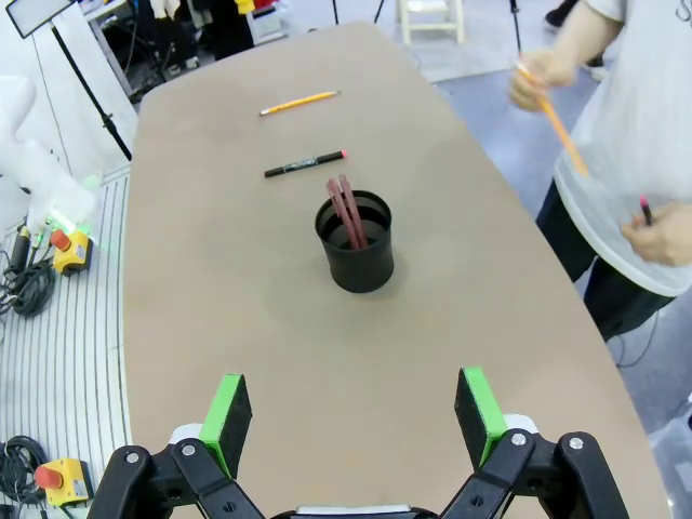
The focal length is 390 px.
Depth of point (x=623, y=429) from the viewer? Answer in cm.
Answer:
around 34.7 cm
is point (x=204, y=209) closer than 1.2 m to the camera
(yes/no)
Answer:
yes
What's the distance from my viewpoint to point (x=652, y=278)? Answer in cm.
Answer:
around 51.9 cm
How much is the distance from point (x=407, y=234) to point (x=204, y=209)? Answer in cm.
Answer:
around 31.8 cm
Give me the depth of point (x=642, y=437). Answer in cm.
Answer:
around 33.6 cm
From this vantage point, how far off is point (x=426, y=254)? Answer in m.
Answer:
around 0.499 m
